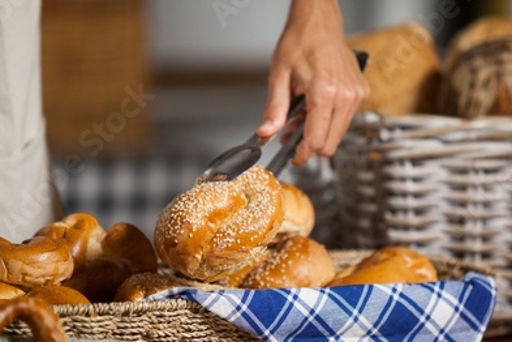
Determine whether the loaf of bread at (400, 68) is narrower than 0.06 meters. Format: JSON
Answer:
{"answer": false}
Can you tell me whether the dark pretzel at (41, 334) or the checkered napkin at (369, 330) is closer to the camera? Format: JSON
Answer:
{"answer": "dark pretzel"}
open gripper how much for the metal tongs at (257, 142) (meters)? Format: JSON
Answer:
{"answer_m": 0.041}
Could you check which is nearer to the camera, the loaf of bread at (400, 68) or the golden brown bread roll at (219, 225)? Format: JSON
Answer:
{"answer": "golden brown bread roll"}
